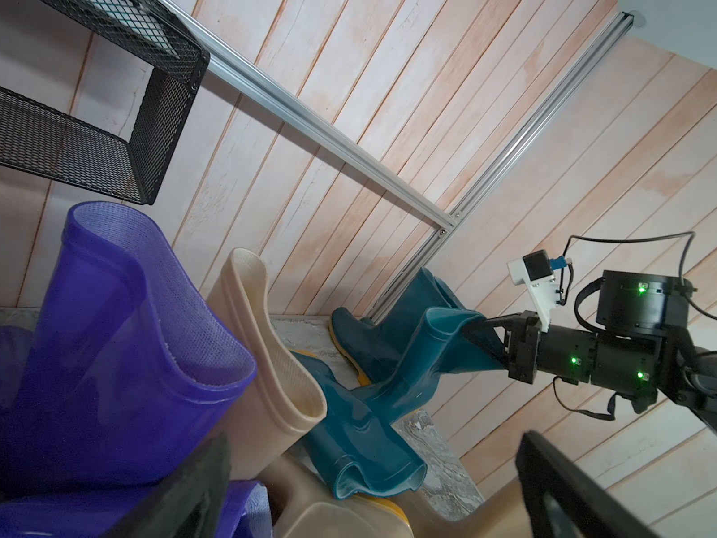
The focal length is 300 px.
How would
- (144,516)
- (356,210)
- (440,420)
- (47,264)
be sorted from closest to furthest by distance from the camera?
(144,516), (47,264), (356,210), (440,420)

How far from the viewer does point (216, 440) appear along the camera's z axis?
0.09m

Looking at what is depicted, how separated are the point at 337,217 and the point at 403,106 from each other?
9.01 inches

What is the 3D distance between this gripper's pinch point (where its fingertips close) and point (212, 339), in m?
0.14

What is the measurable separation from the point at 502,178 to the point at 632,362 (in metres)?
0.59

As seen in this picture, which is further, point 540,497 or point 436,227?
point 436,227

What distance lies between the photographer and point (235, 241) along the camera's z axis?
20.78 inches

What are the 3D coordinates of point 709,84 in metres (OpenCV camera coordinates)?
(0.703, -0.345, 0.573)

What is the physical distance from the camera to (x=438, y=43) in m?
0.50

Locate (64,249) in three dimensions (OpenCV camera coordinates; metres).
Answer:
(-0.178, -0.011, 0.193)

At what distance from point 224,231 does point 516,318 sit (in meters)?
0.45

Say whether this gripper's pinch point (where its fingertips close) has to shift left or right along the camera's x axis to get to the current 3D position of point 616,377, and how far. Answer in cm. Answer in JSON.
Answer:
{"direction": "right", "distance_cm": 26.7}

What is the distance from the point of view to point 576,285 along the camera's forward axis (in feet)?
2.22

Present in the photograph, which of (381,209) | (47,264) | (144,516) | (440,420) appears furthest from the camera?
(440,420)

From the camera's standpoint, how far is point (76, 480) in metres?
0.20

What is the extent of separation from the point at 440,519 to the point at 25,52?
690 millimetres

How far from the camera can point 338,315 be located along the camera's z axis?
0.74 m

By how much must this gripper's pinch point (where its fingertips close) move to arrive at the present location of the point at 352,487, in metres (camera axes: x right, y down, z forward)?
(-0.011, 0.144, 0.192)

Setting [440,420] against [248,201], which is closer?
[248,201]

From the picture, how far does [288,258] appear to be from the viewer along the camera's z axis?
0.62 m

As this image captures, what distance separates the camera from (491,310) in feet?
2.55

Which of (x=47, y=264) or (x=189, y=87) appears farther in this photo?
(x=47, y=264)

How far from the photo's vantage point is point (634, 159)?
2.071 ft

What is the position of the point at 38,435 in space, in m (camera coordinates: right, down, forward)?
(-0.224, 0.109, 0.221)

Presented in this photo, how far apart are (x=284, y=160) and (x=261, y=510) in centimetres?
42.2

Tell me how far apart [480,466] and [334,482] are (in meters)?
0.65

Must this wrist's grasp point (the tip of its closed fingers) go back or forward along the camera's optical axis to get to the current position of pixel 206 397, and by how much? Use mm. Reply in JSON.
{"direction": "forward", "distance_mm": 72}
